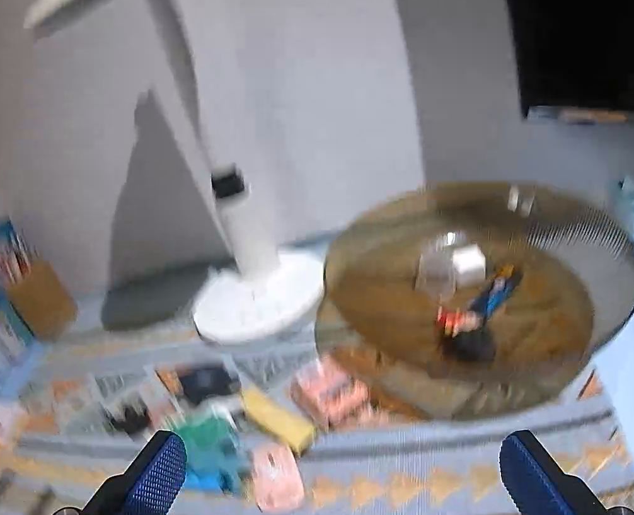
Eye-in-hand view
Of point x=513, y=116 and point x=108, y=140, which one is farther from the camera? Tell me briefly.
Of point x=108, y=140 and point x=513, y=116, the more remote from the camera is point x=108, y=140.
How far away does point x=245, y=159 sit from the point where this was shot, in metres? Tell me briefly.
Point x=245, y=159 appears at a camera distance of 0.46 metres.
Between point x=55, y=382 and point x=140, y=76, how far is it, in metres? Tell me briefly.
From point x=140, y=76 to point x=55, y=382 it is 0.41 metres.
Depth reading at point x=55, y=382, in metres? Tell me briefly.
In this image, the depth of point x=55, y=382 is roughly 0.42 metres.
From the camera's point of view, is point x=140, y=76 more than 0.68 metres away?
No.
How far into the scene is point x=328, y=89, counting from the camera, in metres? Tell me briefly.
The distance between the lens and point x=328, y=89 is 0.40 metres.
